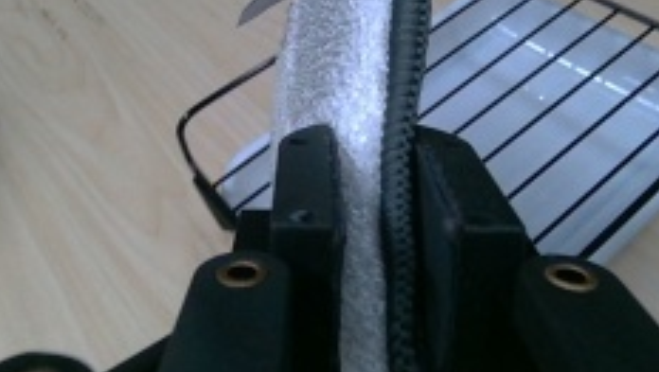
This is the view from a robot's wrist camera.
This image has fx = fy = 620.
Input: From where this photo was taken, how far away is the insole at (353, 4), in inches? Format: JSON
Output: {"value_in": 5}
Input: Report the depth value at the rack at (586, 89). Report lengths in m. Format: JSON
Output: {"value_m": 0.27}
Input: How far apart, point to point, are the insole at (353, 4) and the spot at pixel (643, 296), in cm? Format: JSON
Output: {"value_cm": 17}
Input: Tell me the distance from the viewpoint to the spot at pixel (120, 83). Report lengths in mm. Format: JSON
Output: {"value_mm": 353}
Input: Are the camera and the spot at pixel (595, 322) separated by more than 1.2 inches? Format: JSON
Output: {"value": true}
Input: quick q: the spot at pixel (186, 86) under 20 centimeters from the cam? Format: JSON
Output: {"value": false}
